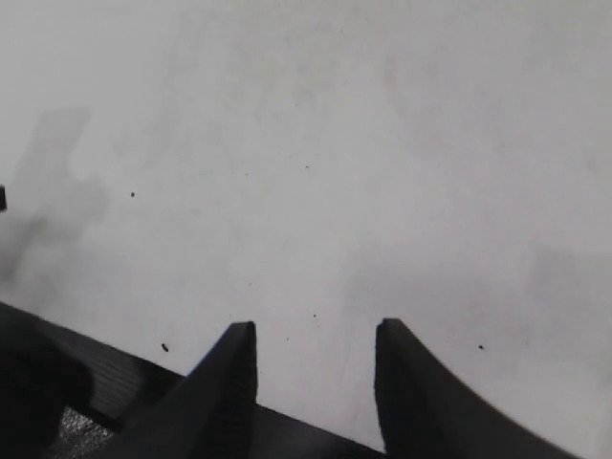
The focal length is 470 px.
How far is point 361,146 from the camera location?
34.1 cm

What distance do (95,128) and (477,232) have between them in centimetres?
36.1

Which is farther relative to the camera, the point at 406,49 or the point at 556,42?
the point at 406,49

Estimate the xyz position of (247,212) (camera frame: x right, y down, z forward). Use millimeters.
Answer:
(-48, 3, 362)

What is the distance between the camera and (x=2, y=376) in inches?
15.91

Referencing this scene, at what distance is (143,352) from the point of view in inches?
14.20

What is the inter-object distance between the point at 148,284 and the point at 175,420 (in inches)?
12.66

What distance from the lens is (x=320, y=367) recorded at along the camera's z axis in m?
0.304

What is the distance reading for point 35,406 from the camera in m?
0.385

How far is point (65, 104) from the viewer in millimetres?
479

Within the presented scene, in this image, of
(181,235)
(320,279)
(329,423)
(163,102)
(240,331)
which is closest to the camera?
(240,331)

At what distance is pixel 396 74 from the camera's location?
0.348 m

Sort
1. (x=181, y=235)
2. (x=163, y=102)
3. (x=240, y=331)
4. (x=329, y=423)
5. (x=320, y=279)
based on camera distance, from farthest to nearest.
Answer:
1. (x=163, y=102)
2. (x=181, y=235)
3. (x=320, y=279)
4. (x=329, y=423)
5. (x=240, y=331)

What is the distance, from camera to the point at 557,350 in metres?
0.257

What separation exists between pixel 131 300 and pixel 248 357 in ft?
0.991

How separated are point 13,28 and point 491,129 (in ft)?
1.797

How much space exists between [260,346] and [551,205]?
207 millimetres

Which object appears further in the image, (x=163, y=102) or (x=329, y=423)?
(x=163, y=102)

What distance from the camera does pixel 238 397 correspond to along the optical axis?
0.327ft

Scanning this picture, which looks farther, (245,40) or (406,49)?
(245,40)

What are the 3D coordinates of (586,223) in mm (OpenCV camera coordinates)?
(159, 8, 272)

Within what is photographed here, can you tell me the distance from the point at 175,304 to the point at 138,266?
0.171ft

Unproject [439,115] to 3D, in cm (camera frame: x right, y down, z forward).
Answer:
(8.9, -6.5, 32.6)
